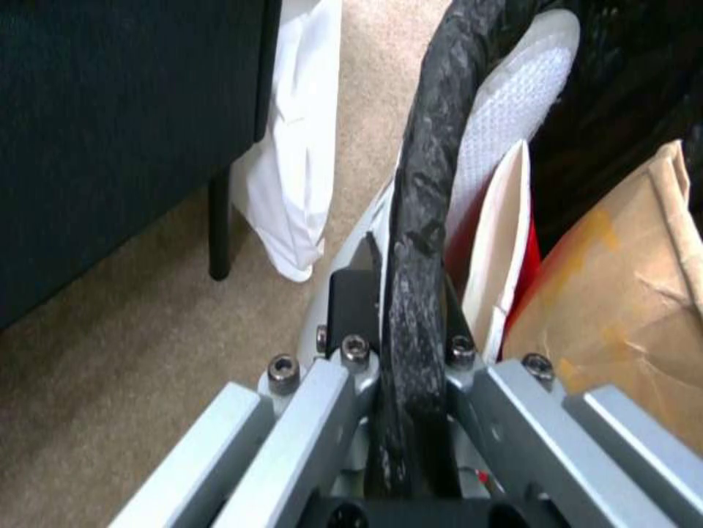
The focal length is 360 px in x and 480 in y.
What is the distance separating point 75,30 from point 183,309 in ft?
1.06

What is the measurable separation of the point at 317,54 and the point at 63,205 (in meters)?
0.23

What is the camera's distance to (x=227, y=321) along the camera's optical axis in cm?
45.8

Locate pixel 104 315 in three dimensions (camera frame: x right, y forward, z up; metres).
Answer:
(-0.285, 0.416, -0.044)

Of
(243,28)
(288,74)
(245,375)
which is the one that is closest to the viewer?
(243,28)

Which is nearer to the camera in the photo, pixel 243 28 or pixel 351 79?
pixel 243 28

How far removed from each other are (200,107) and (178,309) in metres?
0.25

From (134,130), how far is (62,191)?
46 millimetres

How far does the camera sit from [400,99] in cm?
74.7

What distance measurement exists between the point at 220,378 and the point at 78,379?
0.14 m

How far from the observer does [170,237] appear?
0.48m

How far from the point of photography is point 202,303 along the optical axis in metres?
0.46

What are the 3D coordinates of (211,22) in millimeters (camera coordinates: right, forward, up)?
(-84, 220, 113)

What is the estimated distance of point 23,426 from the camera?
1.159 feet

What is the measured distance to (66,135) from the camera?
0.18 m

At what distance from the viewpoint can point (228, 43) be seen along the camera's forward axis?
241 millimetres

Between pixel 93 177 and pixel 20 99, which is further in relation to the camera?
pixel 93 177

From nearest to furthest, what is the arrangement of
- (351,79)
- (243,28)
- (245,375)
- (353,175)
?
(243,28) < (245,375) < (353,175) < (351,79)

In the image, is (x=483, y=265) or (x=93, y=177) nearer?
(x=483, y=265)

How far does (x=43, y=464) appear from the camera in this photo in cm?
34.6

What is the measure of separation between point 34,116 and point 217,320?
30.9cm

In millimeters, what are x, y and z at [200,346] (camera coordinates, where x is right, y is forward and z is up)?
(-181, 436, -74)

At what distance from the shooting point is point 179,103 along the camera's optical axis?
0.764 feet
